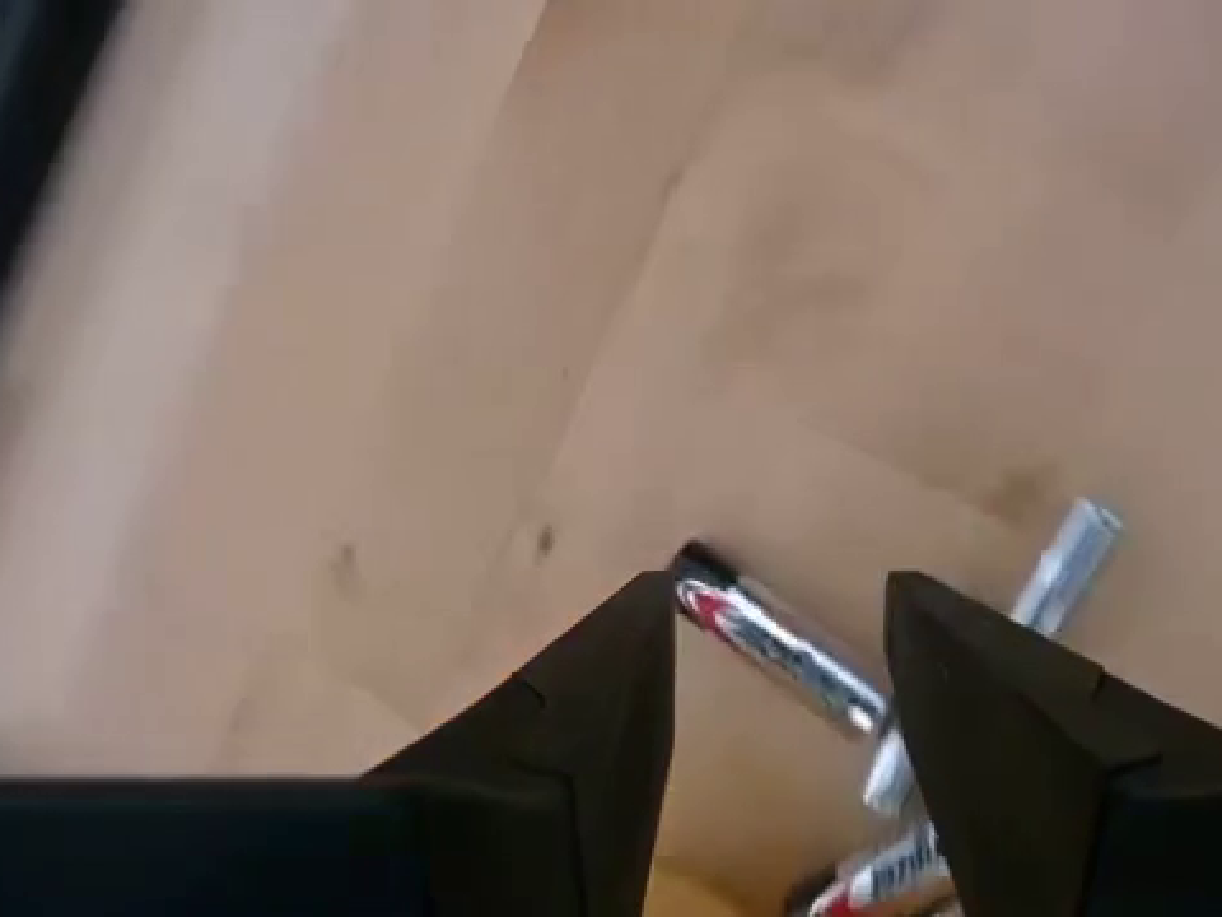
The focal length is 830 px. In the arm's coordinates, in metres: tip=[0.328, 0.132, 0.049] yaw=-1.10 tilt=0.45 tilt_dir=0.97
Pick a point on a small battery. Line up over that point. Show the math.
Small battery: at (734, 610)
Where the gripper would land: (840, 574)
Offset right in the image ≈ -0.022 m
Offset up in the image ≈ -0.007 m
Image right, in the arm's axes = (cos(yaw), sin(yaw)) = (cos(-1.10), sin(-1.10)) = (0.454, -0.891)
Image up, in the arm's axes = (-sin(yaw), cos(yaw)) = (0.891, 0.454)
Move = offset right × image right + offset up × image up = -0.022 × (0.454, -0.891) + (-0.007) × (0.891, 0.454) = (-0.016, 0.016) m
New position = tip + move = (0.328, 0.132) + (-0.016, 0.016) = (0.312, 0.148) m
Distance to move = √((-0.016)² + 0.016²) = 0.023 m
Lined up to begin with (within 0.02 m)? 0.023 ≥ 0.02, so no
